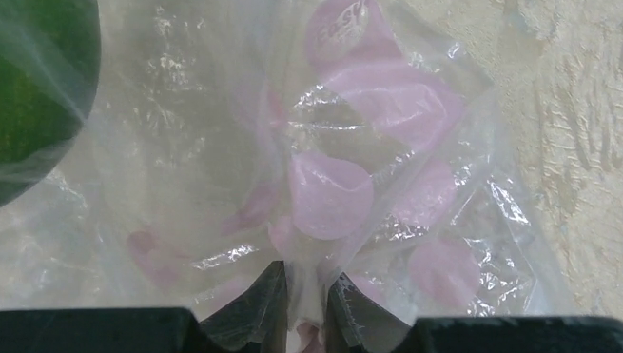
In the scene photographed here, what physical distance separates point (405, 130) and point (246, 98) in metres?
0.069

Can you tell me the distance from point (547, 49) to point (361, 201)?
0.113 metres

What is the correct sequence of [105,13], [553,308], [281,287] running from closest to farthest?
[281,287] < [105,13] < [553,308]

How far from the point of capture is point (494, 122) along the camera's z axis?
0.187m

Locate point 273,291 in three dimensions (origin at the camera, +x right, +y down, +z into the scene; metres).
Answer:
(-0.010, 0.029, 0.105)

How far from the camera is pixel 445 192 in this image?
183 mm

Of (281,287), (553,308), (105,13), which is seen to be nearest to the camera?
(281,287)

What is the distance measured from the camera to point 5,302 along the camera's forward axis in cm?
17.9

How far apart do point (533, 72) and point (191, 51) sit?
15.4cm

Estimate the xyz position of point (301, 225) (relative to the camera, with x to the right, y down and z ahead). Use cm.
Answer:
(-0.4, 1.8, 15.8)

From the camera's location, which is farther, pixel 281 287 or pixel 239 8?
pixel 239 8

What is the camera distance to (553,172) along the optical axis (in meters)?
0.191

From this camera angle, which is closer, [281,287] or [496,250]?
[281,287]

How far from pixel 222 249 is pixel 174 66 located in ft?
0.271

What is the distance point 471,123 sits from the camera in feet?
0.605

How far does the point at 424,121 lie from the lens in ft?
0.573

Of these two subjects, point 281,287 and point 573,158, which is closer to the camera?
point 281,287

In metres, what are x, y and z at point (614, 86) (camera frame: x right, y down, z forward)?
(0.141, -0.042, 0.189)

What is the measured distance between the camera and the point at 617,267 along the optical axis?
195 mm

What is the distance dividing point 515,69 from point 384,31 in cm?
6.5

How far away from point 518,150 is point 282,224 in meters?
0.114

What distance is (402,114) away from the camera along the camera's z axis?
0.172 metres

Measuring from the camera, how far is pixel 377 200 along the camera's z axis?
174 millimetres
